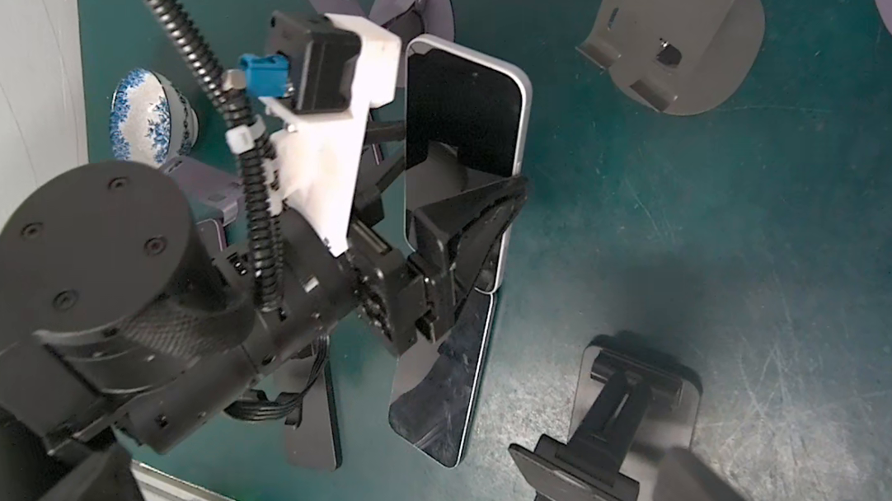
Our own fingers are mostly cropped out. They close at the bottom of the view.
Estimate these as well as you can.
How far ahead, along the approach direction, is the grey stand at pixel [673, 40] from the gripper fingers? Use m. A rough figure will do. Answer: 0.23 m
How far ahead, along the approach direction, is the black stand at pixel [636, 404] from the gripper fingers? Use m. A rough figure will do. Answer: 0.17 m
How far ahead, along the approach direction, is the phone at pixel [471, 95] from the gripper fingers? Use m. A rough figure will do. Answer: 0.21 m
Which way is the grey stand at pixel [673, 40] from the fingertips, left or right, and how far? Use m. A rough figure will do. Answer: Right: 0.15 m
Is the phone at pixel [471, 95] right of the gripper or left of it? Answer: Right
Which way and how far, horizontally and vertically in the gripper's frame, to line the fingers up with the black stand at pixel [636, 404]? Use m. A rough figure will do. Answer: Right: 0.14 m, down: 0.16 m
